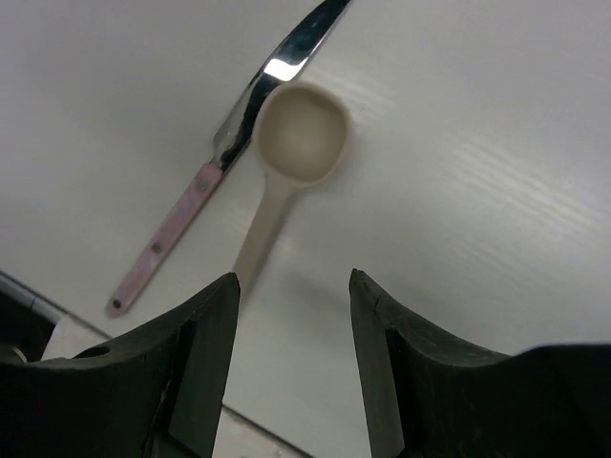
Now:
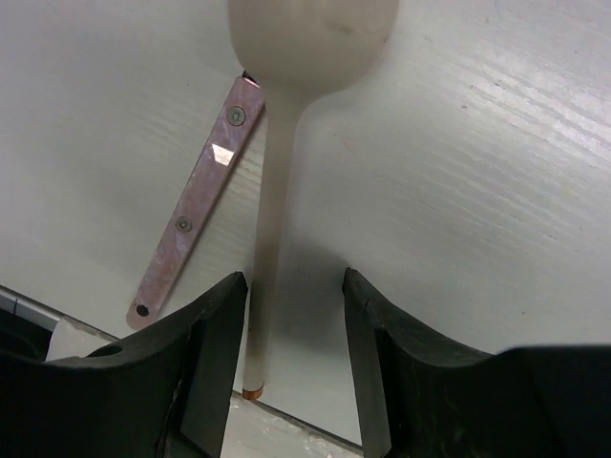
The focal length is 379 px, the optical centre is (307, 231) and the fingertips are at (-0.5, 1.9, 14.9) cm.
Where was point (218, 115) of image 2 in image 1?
[189, 184]
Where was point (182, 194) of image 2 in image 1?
[159, 228]
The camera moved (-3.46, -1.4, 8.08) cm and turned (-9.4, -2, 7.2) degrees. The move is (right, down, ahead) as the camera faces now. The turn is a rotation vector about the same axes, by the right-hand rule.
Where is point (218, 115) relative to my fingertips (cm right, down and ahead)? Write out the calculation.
Match in image 1: (189, 184)
Lens distortion: small
With the camera's turn undone = (189, 184) rotated by (9.4, 2, -7.2) degrees = (191, 135)
Parallax in x = 191 − 218 = -27 px
Pixels from centre = 191 − 307 = -116 px
Depth = (focal length × move right − pixels from centre × move ahead) / parallax = (379 × (-3.46) − (-116) × 8.08) / (-27) = (-1311.34 − (-937.28)) / (-27) = -374.06 / (-27) = 13.9 cm
Right of the camera = (x − centre x) × depth / focal length = (218 − 307) × 13.9 / 379 = -3.3 cm
Down from the camera = (y − centre y) × depth / focal length = (115 − 231) × 13.9 / 379 = -4.3 cm
Offset = (right, down, depth) − fingertips = (-3.3, -4.3, 13.9) − (-0.5, 1.9, 14.9) = (-2.8, -6.2, -1.0) cm
Would closing now pinch that exact spot? no
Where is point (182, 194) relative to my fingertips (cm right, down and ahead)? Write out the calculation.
Match in image 1: (159, 228)
Lens distortion: small
With the camera's turn undone = (159, 228) rotated by (9.4, 2, -7.2) degrees = (169, 184)
Parallax in x = 169 − 182 = -13 px
Pixels from centre = 169 − 307 = -138 px
Depth = (focal length × move right − pixels from centre × move ahead) / parallax = (379 × (-3.46) − (-138) × 8.08) / (-13) = (-1311.34 − (-1115.04)) / (-13) = -196.3 / (-13) = 15.1 cm
Right of the camera = (x − centre x) × depth / focal length = (182 − 307) × 15.1 / 379 = -5.0 cm
Down from the camera = (y − centre y) × depth / focal length = (194 − 231) × 15.1 / 379 = -1.5 cm
Offset = (right, down, depth) − fingertips = (-5.0, -1.5, 15.1) − (-0.5, 1.9, 14.9) = (-4.5, -3.4, 0.2) cm
Would closing now pinch that exact spot? no
